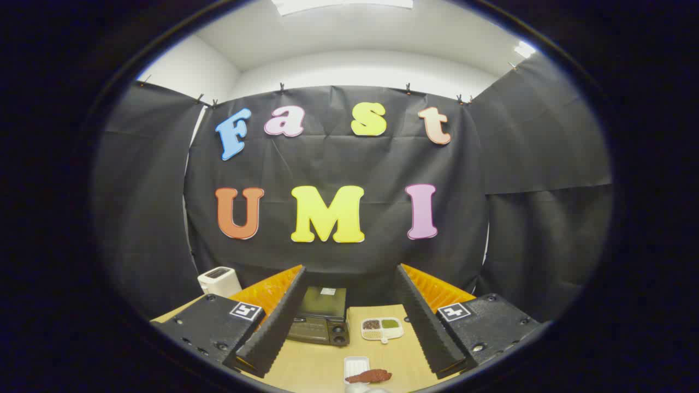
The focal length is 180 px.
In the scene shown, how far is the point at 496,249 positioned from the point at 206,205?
1664 mm

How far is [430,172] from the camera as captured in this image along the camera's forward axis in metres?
0.812

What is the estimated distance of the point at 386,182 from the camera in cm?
82.7

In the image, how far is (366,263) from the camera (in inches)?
30.49

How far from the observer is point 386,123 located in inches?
33.42

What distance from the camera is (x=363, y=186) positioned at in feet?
2.734

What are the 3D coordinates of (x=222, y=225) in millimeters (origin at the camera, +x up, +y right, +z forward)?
(-164, -726, 755)

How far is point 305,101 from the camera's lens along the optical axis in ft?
2.786

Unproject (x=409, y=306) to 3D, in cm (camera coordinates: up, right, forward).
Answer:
(-8.4, 3.8, 9.4)

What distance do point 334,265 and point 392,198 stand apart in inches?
17.74

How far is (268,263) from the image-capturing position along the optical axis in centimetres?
75.4

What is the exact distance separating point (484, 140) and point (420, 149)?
1.467ft

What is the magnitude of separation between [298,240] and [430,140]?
891 mm

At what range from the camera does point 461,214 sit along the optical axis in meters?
0.791
